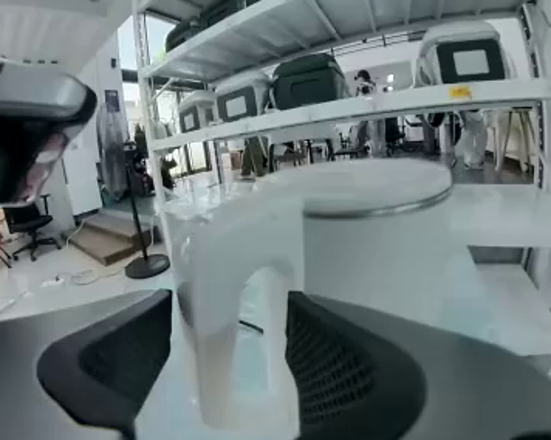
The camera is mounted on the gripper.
Operator: Which is farther out, point (51,237) or point (396,39)? Use a full sentence.
Robot: In this photo, of point (51,237) and point (396,39), the more distant one is point (396,39).
Operator: Which is the far one, point (99,19) or point (92,127)? Use a full sentence.
Robot: Between point (92,127) and point (99,19), the one that lies farther from the camera is point (92,127).
Operator: Distance of point (138,242) relative to point (51,237) (meters)? Use a full sentence.
Robot: Measured in 3D, the distance from point (51,237) to point (138,242) is 1.52 m.
Operator: Quick one: how much further out is point (188,151) than point (138,242) (meters)? Use a full sentence.
Robot: The front-to-back separation from point (138,242) back to point (188,151) is 2.95 m.
Operator: Depth reading at point (245,24) (meters)? Use a full sentence.
Robot: From the lens, point (245,24) is about 0.69 m away.
